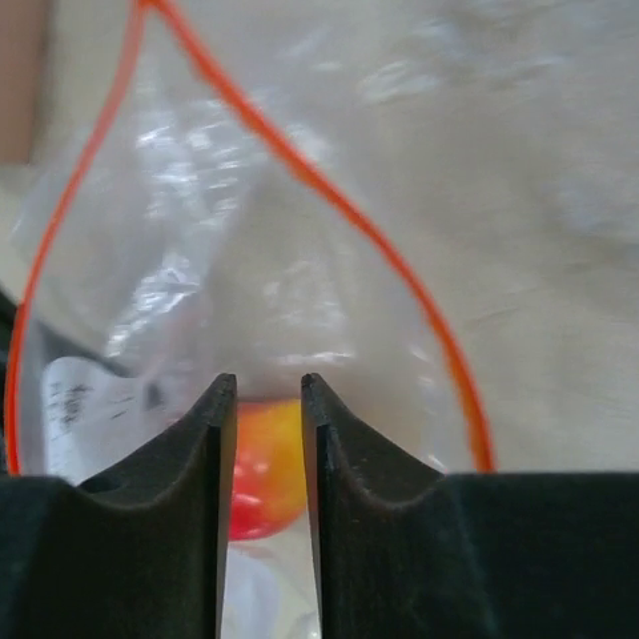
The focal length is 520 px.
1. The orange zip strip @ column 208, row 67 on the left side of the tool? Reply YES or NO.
YES.
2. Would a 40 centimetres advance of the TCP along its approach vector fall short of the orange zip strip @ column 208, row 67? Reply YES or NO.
NO.
